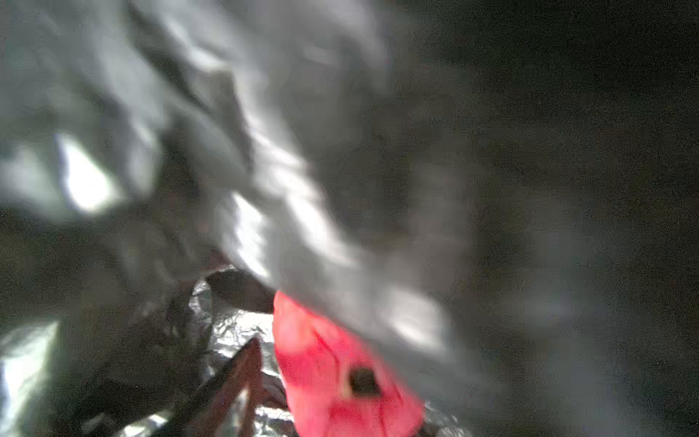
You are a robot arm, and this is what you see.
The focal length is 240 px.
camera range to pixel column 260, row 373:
104 mm.
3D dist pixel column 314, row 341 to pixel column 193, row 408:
62 mm.
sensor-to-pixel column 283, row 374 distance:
119 mm.
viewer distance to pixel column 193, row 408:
69 mm.
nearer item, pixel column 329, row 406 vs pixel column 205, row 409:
Pixel column 205, row 409.
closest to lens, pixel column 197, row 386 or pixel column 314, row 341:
Pixel column 314, row 341.
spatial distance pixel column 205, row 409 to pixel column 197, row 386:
109 mm.
